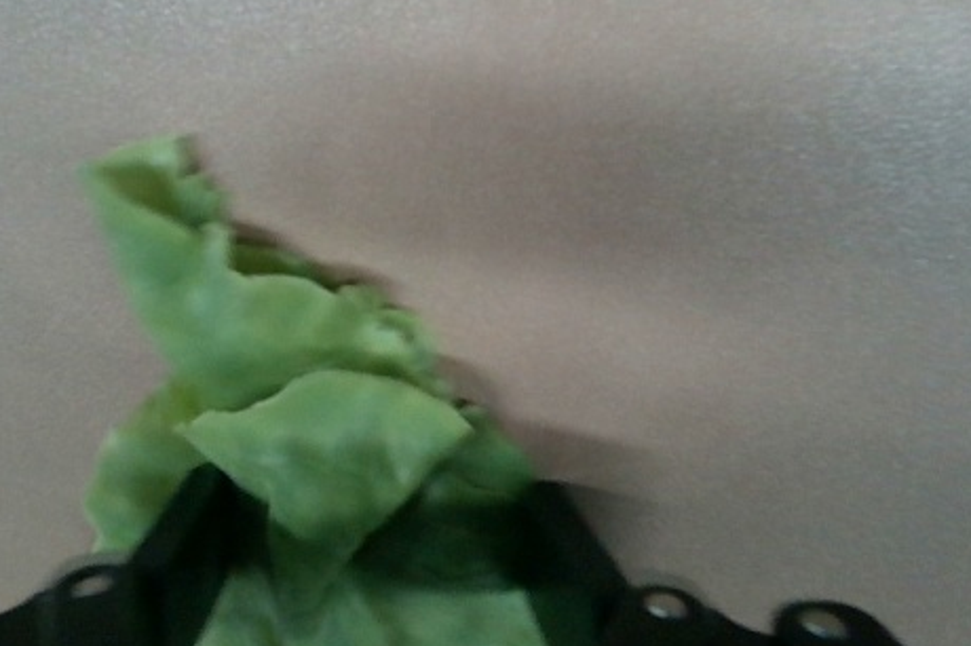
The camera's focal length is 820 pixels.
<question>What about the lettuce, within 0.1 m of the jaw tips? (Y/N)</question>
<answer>Y</answer>
